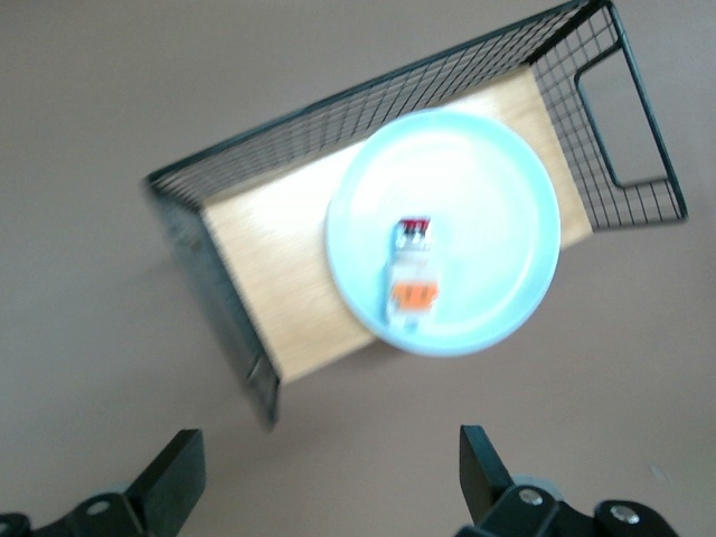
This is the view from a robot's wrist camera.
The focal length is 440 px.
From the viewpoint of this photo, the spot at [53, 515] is 46.6 centimeters away.
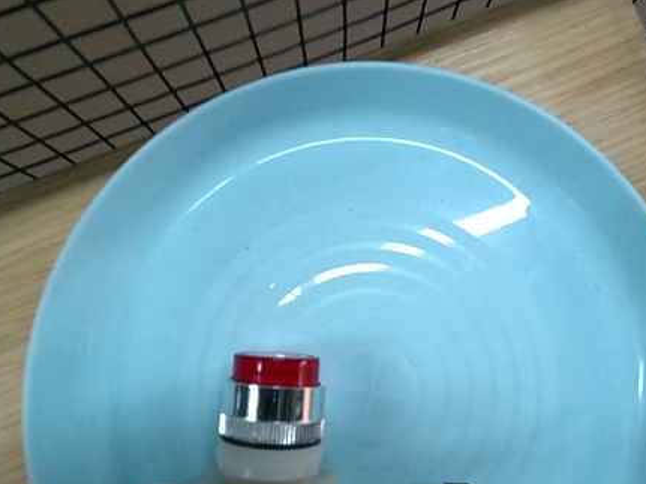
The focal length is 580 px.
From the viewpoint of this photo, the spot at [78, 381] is 15.9 centimeters away.
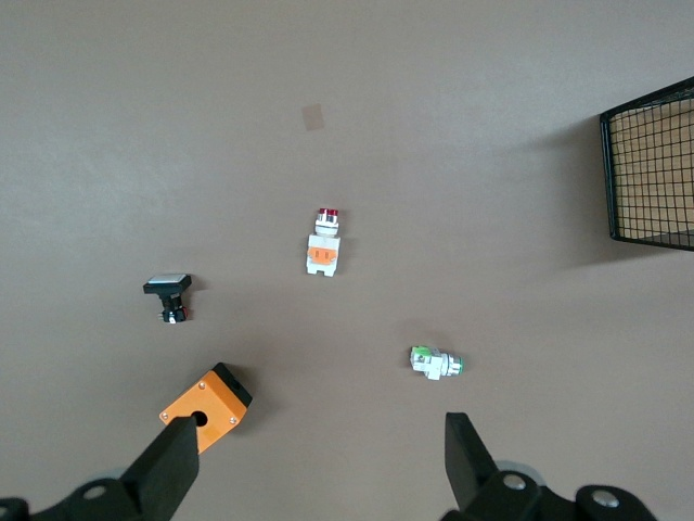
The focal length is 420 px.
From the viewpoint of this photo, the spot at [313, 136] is 52.1 centimeters away.
